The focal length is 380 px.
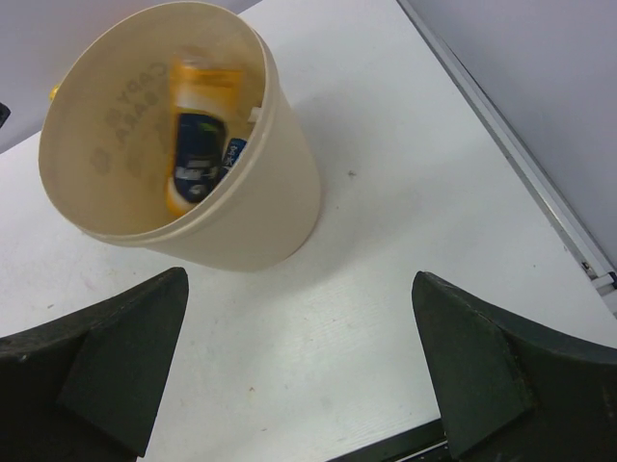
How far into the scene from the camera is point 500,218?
1.476 feet

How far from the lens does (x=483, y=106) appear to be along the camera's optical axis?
50.5 centimetres

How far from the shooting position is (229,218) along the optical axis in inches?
12.36

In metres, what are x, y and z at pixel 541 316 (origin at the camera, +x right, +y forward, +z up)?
(0.258, 0.412, -0.095)

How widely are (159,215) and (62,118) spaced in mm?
156

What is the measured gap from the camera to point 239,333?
505 millimetres

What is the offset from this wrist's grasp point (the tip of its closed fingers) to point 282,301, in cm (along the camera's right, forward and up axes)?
(-2.8, 35.0, -7.6)

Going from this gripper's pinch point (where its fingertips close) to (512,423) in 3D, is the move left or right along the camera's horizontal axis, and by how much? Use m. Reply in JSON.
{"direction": "right", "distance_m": 0.045}

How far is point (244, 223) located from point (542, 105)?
35.7 cm

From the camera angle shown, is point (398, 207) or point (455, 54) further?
point (455, 54)

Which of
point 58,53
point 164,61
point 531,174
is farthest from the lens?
point 58,53

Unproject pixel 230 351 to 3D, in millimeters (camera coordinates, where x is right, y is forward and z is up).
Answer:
(-100, 501, -162)

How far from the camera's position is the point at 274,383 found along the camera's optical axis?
18.70 inches

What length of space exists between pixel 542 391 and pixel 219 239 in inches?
11.67

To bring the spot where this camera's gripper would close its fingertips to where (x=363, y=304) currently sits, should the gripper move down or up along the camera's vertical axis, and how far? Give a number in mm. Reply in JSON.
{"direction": "down", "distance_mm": 74}

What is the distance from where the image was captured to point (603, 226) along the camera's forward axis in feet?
1.368

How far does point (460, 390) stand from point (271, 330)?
0.410 meters

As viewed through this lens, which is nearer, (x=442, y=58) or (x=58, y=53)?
(x=442, y=58)

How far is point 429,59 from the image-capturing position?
53.4 centimetres

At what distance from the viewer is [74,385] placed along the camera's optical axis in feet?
0.252

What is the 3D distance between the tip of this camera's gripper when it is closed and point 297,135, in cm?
25.1

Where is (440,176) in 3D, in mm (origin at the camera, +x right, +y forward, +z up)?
(171, 484, 68)

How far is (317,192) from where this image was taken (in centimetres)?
48.4

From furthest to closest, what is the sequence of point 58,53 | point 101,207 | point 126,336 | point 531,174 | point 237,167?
point 58,53 → point 531,174 → point 101,207 → point 237,167 → point 126,336

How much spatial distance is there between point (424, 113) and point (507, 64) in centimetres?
11.0

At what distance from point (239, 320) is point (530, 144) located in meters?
0.444

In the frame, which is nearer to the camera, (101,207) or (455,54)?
(101,207)
